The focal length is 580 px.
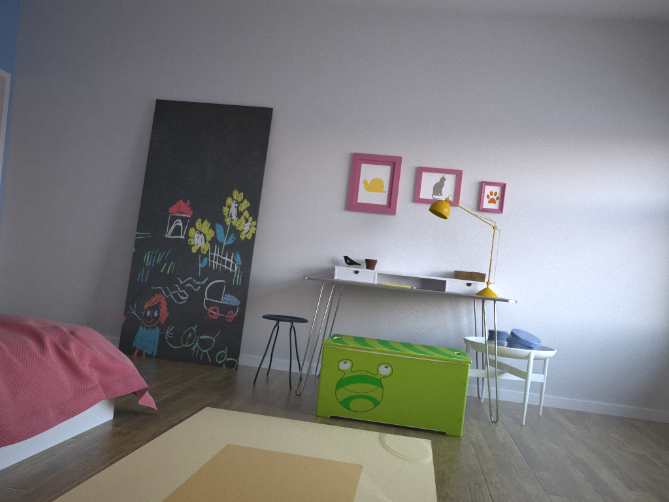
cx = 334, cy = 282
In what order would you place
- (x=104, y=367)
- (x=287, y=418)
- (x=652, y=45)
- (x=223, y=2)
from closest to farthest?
(x=104, y=367) → (x=287, y=418) → (x=652, y=45) → (x=223, y=2)

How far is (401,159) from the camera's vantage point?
4351mm

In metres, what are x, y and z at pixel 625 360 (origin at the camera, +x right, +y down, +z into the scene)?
(2.09, 0.56, 4.16)

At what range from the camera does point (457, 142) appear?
4.31m

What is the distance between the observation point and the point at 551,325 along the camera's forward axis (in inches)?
166

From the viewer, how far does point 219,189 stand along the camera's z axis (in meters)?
4.47

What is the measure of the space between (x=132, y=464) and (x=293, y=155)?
2886 millimetres

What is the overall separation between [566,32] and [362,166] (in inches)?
69.1

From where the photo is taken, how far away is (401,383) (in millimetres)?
3130

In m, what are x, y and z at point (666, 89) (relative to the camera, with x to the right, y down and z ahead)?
(2.36, -1.38, 4.11)

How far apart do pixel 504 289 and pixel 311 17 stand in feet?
8.35

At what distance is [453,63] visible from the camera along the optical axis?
4314 millimetres

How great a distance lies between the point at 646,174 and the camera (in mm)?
4135

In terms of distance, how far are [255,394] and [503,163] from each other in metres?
2.44

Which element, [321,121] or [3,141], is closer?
[321,121]

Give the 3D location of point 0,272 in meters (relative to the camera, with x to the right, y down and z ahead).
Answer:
(-2.79, -0.09, 4.83)

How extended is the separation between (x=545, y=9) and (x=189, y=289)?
3245 millimetres

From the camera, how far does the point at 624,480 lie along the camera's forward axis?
2.66m

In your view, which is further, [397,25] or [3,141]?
[3,141]

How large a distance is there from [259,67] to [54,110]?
5.75ft

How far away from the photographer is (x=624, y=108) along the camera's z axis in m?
4.15

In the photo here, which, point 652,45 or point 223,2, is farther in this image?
point 223,2

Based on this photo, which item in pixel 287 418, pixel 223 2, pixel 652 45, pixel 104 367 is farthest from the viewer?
pixel 223 2
